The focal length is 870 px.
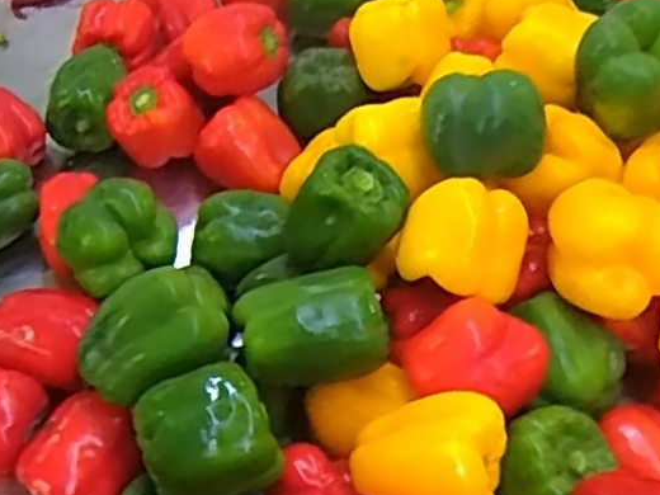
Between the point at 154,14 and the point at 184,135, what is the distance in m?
0.18

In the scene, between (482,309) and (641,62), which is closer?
(482,309)

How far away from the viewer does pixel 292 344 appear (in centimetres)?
55.6

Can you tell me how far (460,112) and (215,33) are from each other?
241 millimetres

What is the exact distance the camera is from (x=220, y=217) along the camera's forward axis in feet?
2.23

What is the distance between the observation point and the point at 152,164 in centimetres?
78.3

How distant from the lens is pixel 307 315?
0.55m

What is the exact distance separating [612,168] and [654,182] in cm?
3.0

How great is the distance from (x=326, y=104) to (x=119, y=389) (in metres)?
0.34

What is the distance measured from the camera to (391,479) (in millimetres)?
496

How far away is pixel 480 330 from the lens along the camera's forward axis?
1.872ft

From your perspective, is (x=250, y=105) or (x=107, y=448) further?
(x=250, y=105)

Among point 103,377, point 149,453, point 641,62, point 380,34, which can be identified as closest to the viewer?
point 149,453

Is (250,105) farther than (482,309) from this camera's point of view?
Yes

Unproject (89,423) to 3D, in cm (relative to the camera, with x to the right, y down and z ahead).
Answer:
(-16.2, 11.8, 56.9)

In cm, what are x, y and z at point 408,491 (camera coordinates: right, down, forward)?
(4.2, 13.6, 49.1)

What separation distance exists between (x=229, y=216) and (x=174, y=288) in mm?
142

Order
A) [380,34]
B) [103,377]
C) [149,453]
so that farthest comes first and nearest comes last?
[380,34]
[103,377]
[149,453]

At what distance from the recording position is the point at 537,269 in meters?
0.65

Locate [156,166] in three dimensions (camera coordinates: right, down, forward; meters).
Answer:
(-0.161, -0.075, 0.788)

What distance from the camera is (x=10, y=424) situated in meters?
0.58

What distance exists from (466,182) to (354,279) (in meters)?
0.10

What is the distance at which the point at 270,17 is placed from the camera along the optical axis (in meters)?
0.76
